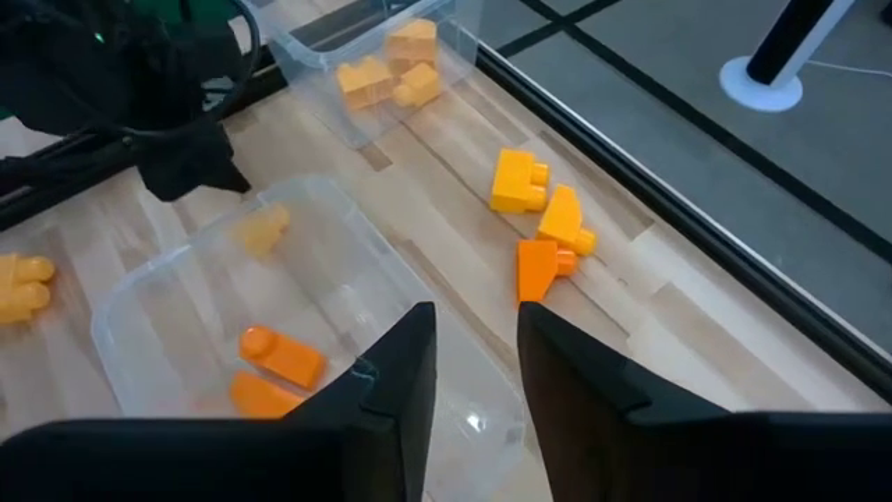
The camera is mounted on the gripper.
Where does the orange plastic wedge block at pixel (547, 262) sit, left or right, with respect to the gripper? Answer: Right.
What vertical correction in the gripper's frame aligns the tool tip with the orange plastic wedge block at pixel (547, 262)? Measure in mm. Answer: Down 111 millimetres.
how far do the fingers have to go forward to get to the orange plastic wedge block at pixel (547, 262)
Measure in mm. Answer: 307 millimetres.
